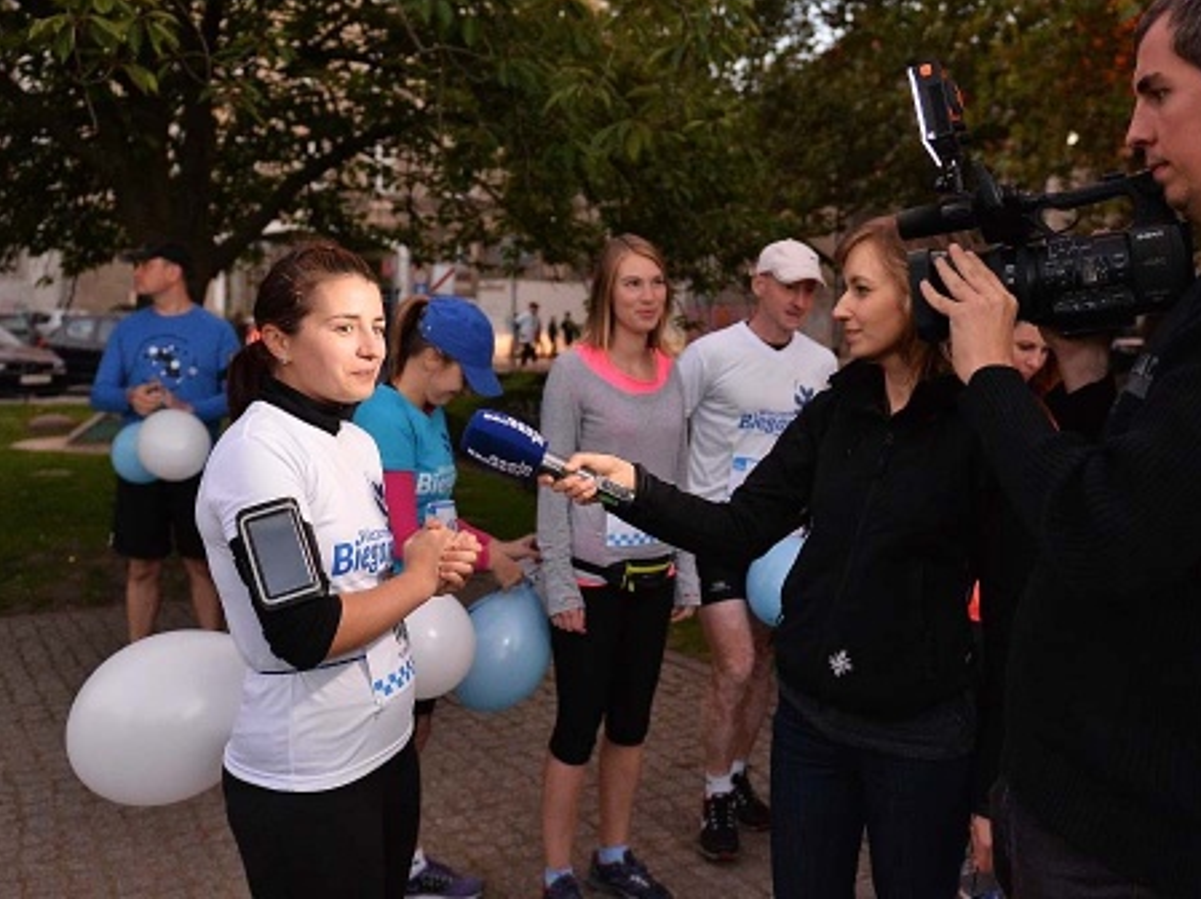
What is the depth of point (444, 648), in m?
3.438
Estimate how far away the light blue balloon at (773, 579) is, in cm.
434.0
